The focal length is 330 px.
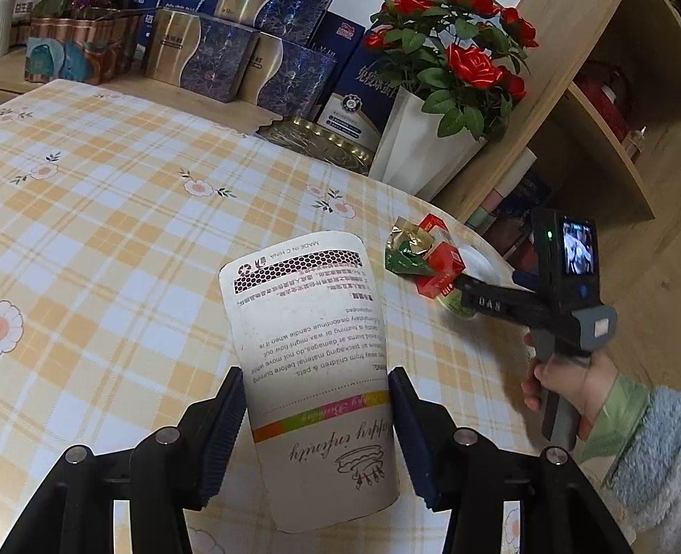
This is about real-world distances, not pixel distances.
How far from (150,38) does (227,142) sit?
1.436 feet

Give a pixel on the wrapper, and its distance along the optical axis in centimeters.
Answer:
(405, 255), 34.3 centimeters

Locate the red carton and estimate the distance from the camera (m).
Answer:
[440,265], 0.339 m

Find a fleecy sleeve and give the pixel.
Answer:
[674, 457]

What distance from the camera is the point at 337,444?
10.1cm

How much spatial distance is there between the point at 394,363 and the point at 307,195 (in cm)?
22.7

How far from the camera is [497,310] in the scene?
26.8cm

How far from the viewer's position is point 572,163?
2.464 feet

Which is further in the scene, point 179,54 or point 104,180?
point 179,54

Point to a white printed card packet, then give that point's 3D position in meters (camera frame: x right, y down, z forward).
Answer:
[312, 361], at (-0.009, 0.029, 0.109)

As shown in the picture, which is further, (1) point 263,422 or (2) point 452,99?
(2) point 452,99

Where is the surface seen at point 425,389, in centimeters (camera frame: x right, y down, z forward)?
(7.3, 9.5, 26.2)

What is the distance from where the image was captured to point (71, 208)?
19.9cm

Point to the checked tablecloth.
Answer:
(68, 233)

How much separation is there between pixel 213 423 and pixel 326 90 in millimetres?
729

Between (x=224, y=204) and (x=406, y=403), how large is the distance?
26.5 centimetres

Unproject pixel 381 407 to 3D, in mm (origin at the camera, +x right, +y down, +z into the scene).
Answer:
(15, 46, 109)

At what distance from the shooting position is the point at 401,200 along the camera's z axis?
0.508m

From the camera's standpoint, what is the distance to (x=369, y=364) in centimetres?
11.2

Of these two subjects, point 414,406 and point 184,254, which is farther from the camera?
point 184,254

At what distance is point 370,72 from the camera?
614 mm

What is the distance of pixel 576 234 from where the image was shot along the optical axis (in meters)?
0.236
